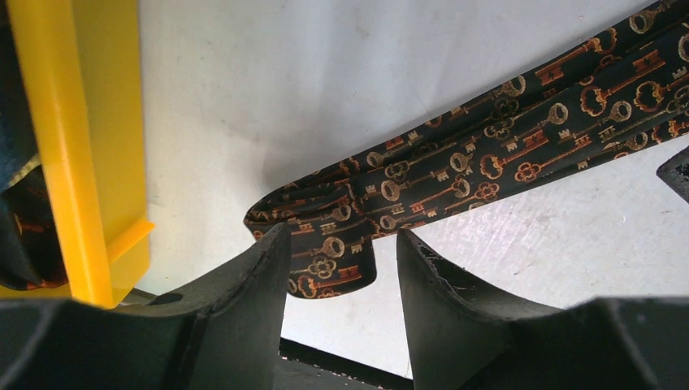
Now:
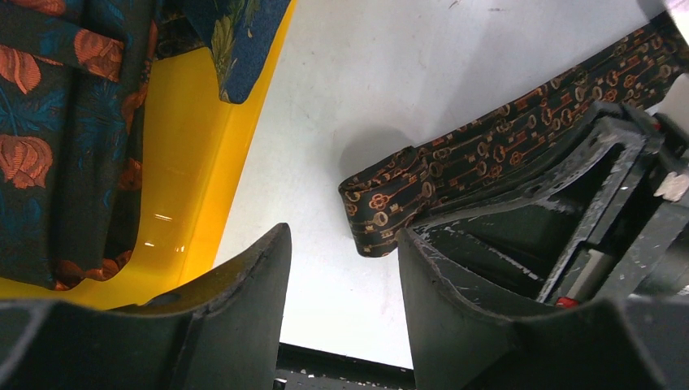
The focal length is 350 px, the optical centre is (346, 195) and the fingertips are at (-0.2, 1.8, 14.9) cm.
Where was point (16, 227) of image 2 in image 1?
out of view
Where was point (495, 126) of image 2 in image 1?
[480, 127]
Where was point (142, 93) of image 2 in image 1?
out of view
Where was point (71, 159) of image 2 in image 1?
out of view
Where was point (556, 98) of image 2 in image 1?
[615, 68]
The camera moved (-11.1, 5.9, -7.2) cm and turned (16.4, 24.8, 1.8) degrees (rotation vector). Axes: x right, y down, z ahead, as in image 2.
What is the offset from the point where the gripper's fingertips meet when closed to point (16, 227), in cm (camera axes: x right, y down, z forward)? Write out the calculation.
In image 1: out of view, so can't triangulate
Depth by eye ≈ 13.1 cm
Right of the camera = (x - centre x) * depth / focal length = (16 - 346) * 13.1 / 350 = -12.4 cm
Down from the camera = (y - centre y) * depth / focal length = (227 - 195) * 13.1 / 350 = 1.2 cm
From the fingertips = (right, down, depth) - fingertips = (-12.4, 1.2, 13.1) - (-0.2, 1.8, 14.9) = (-12.2, -0.6, -1.8) cm
If I closed now, would that point be between the fingertips? no
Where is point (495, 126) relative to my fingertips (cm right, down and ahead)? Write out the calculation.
In image 1: (480, 127)
Lens distortion: small
With the camera's turn undone = (480, 127) rotated by (-16.4, -24.8, -1.8) degrees = (320, 229)
Parallax in x = 320 - 495 = -175 px
Pixels from centre = 320 - 346 = -26 px
Depth = (focal length * move right - pixels from centre * move ahead) / parallax = (350 * (-11.1) - (-26) * (-7.2)) / (-175) = (-3885 - 187.2) / (-175) = -4072.2 / (-175) = 23.3 cm
Right of the camera = (x - centre x) * depth / focal length = (495 - 346) * 23.3 / 350 = 9.9 cm
Down from the camera = (y - centre y) * depth / focal length = (126 - 195) * 23.3 / 350 = -4.6 cm
From the fingertips = (right, down, depth) - fingertips = (9.9, -4.6, 23.3) - (-0.2, 1.8, 14.9) = (10.1, -6.4, 8.4) cm
If I closed now, would that point be between the fingertips? no
